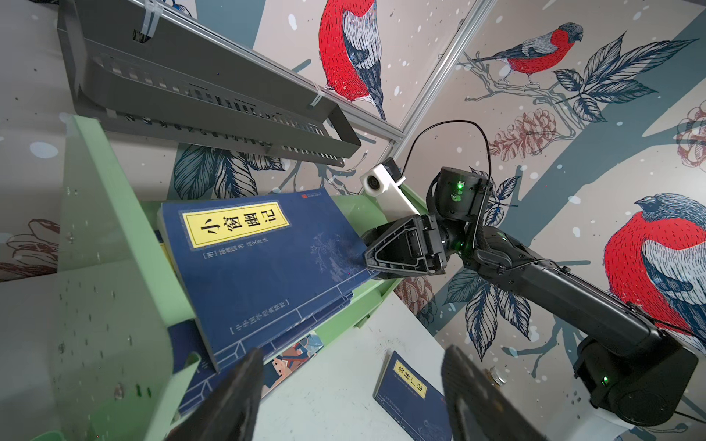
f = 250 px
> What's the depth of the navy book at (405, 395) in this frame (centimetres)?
~57.3 centimetres
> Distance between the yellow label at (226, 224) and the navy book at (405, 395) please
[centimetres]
~56.8 centimetres
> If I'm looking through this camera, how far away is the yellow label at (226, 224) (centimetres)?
~23.1 centimetres
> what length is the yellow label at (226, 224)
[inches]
~3.6 inches
